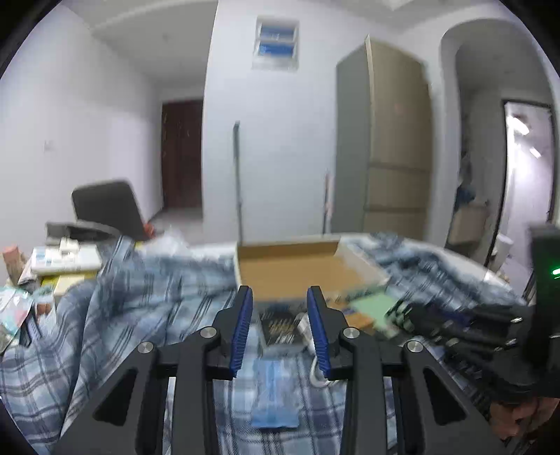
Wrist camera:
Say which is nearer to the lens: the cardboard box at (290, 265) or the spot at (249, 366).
The spot at (249, 366).
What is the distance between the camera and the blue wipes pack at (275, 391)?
0.179 meters.
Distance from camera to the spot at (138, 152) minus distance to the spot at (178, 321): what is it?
2.275 meters.
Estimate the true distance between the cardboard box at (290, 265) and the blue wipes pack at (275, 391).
0.283 meters.
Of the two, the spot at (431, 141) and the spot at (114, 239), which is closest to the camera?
The spot at (114, 239).
